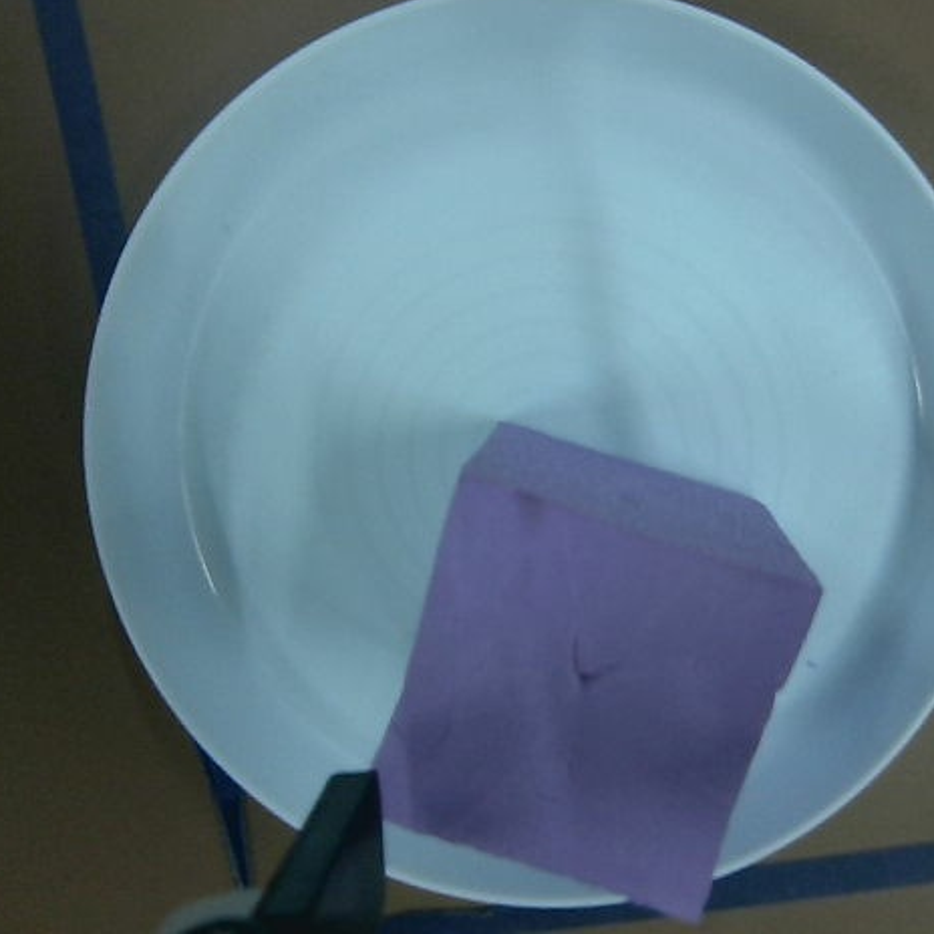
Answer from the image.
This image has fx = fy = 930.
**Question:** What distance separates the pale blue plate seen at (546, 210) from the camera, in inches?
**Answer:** I'd estimate 8.0 in.

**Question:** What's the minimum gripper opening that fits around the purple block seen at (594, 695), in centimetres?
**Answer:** Something like 6.0 cm.

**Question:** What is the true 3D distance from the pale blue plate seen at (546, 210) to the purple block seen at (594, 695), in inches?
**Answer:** They're about 4.1 in apart.

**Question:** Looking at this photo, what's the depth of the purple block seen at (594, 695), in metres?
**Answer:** Close to 0.155 m.

